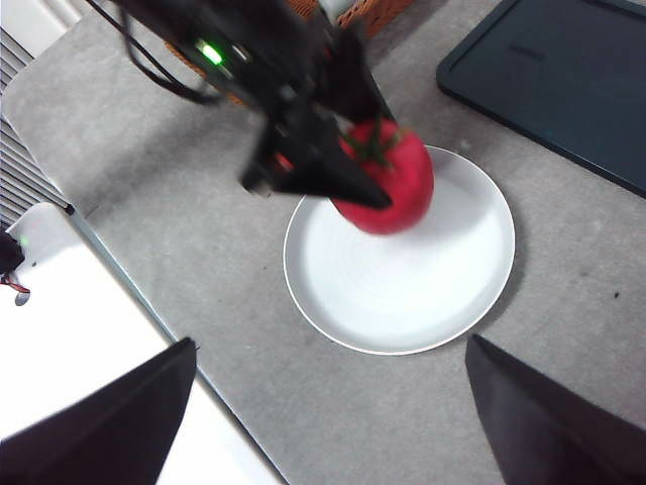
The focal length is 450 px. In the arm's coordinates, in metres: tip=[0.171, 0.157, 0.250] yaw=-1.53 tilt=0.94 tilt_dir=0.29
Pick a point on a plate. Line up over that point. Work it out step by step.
Plate: at (424, 283)
Where the gripper would land: (434, 445)
Error right in the image ≈ 0.006 m (measured parallel to the ground, though from here the point appears left of the landing spot)
Error up in the image ≈ 0.115 m
Image right, in the arm's axes = (cos(yaw), sin(yaw)) = (cos(-1.53), sin(-1.53)) = (0.041, -0.999)
Image up, in the arm's axes = (-sin(yaw), cos(yaw)) = (0.999, 0.041)
Move = error right · image right + error up · image up = 0.006 · (0.041, -0.999) + 0.115 · (0.999, 0.041) = (0.115, -0.001) m
New position = tip + move = (0.171, 0.157) + (0.115, -0.001) = (0.286, 0.156) m
Distance to move = √(0.115² + (-0.001)²) = 0.115 m
Lined up before the move (within 0.02 m)? 0.115 ≥ 0.02, so no
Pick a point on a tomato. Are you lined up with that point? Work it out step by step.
Tomato: at (396, 181)
Where the gripper would land: (434, 445)
Error right in the image ≈ 0.003 m
Error up in the image ≈ 0.150 m
Image right, in the arm's axes = (cos(yaw), sin(yaw)) = (cos(-1.53), sin(-1.53)) = (0.041, -0.999)
Image up, in the arm's axes = (-sin(yaw), cos(yaw)) = (0.999, 0.041)
Move = error right · image right + error up · image up = 0.003 · (0.041, -0.999) + 0.150 · (0.999, 0.041) = (0.150, 0.003) m
New position = tip + move = (0.171, 0.157) + (0.150, 0.003) = (0.321, 0.160) m
Distance to move = √(0.150² + 0.003²) = 0.150 m
Lined up (within 0.02 m)? 0.150 ≥ 0.02, so no
